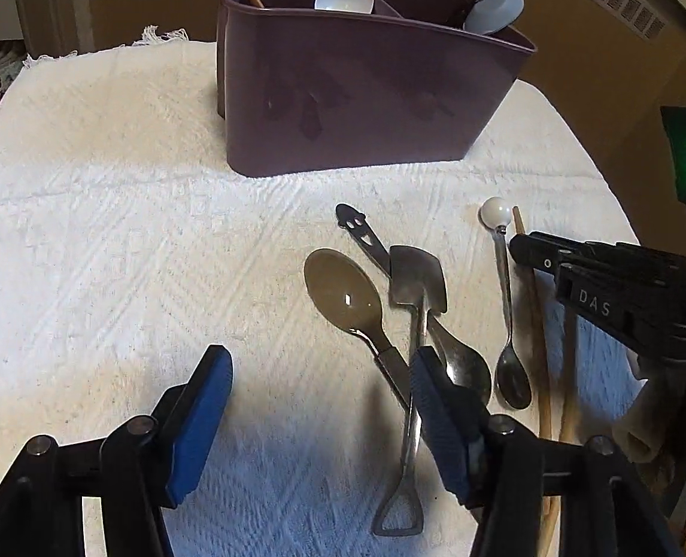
farther item, the point at (494,468) vs the point at (334,255): the point at (334,255)
farther item, the point at (144,153) vs the point at (278,541): the point at (144,153)
farther item, the point at (595,46) vs the point at (279,407): the point at (595,46)
lens-to-point at (228,490) distance: 129 mm
straight-line distance the point at (279,407) to the point at (228,490): 44 mm
measured distance the point at (494,468) to the point at (278,541): 106 mm
